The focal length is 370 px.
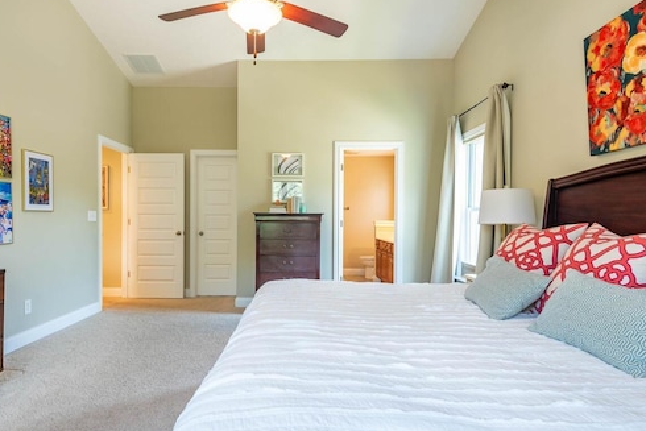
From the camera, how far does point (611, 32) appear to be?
2175mm

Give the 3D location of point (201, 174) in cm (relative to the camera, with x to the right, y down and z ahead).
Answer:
(-173, -58, 515)

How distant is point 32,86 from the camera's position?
3.19m

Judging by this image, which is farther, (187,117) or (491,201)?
(187,117)

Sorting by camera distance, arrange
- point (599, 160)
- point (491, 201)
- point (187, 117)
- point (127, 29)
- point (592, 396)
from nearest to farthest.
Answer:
point (592, 396)
point (599, 160)
point (491, 201)
point (127, 29)
point (187, 117)

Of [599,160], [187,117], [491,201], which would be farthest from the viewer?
[187,117]

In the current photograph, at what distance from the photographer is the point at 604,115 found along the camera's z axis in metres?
2.21

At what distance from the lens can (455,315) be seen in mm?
1735

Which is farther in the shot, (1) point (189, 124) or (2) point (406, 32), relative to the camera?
(1) point (189, 124)

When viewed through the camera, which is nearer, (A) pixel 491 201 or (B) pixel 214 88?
(A) pixel 491 201

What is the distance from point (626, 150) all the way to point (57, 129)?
4.48 metres

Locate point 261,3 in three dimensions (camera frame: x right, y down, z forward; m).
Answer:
(-0.35, -1.20, 2.11)

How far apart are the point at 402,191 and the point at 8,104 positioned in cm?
398

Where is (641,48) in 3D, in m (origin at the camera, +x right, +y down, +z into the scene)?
(1.57, -0.83, 1.99)

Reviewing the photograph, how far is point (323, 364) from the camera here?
1064 mm

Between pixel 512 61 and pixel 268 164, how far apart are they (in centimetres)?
268

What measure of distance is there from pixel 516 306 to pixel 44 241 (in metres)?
3.87

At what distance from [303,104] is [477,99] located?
6.28 feet

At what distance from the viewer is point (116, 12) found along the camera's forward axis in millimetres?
3784

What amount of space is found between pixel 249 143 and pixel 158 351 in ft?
8.42

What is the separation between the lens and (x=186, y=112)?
509 cm

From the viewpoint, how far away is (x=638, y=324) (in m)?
1.20

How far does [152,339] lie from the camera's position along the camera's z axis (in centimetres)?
331
